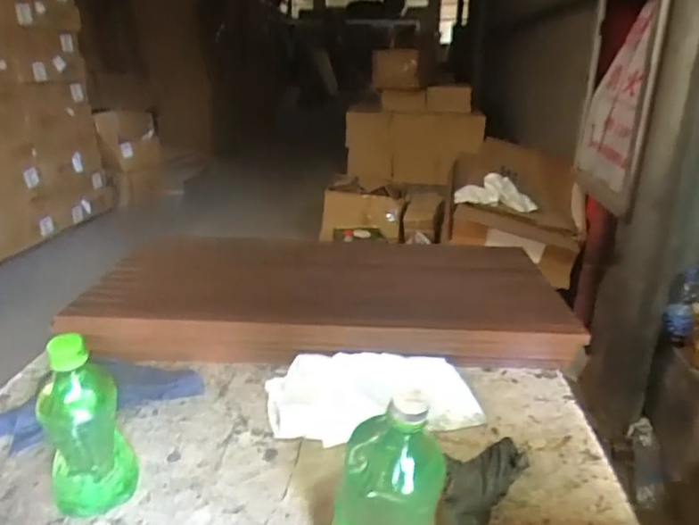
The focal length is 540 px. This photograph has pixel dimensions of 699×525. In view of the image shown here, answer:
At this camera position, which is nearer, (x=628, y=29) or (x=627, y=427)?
(x=627, y=427)

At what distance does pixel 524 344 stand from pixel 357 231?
2120mm

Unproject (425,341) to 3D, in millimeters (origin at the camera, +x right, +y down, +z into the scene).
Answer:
(112, 116, 795)

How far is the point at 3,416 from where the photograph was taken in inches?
26.91

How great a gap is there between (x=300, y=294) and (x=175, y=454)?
302 millimetres

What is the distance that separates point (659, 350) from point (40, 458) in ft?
6.089

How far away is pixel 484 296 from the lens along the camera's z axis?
893mm

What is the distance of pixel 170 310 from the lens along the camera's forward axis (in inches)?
31.24

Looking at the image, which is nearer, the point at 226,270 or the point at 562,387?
the point at 562,387

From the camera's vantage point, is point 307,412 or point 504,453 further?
point 307,412

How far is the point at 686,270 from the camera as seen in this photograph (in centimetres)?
176.5

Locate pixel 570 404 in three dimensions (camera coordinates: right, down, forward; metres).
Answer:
(0.307, 0.196, 0.751)

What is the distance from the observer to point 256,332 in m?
0.794

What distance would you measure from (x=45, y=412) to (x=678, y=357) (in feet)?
5.975

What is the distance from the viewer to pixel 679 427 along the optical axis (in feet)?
5.518

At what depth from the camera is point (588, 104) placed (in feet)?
7.983

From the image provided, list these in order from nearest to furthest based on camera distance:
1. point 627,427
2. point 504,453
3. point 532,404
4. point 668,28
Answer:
point 504,453 → point 532,404 → point 668,28 → point 627,427

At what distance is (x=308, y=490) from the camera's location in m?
0.587

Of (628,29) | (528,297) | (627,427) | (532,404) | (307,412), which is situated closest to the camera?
(307,412)

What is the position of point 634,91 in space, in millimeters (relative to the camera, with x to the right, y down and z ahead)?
(1158, -694, 2196)

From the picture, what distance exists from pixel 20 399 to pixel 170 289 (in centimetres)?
24.8

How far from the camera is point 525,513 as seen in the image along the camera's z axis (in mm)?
561

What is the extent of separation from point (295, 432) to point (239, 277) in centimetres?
31.1
